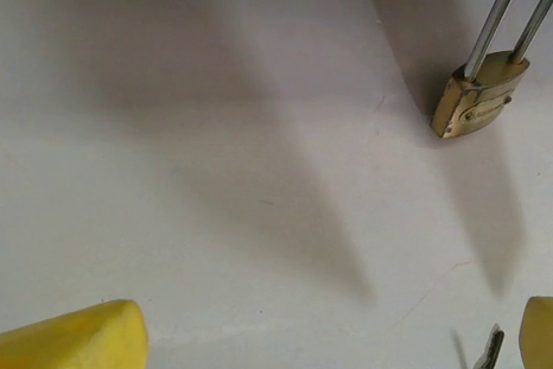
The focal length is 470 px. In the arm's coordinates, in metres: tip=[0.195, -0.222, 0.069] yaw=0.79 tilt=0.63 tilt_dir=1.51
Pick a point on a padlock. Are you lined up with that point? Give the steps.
Padlock: at (481, 100)
Going straight down, the gripper lands at: (244, 256)
Offset right in the picture ≈ 0.073 m
Offset up in the picture ≈ 0.047 m
Picture right, in the arm's axes = (cos(yaw), sin(yaw)) = (cos(0.79), sin(0.79)) = (0.704, 0.710)
Picture up, in the arm's axes = (-sin(yaw), cos(yaw)) = (-0.710, 0.704)
Move = offset right × picture right + offset up × picture up = 0.073 × (0.704, 0.710) + 0.047 × (-0.710, 0.704) = (0.018, 0.085) m
New position = tip + move = (0.195, -0.222) + (0.018, 0.085) = (0.213, -0.137) m
Distance to move = √(0.018² + 0.085²) = 0.087 m
Lined up (within 0.02 m)? 0.087 ≥ 0.02, so no
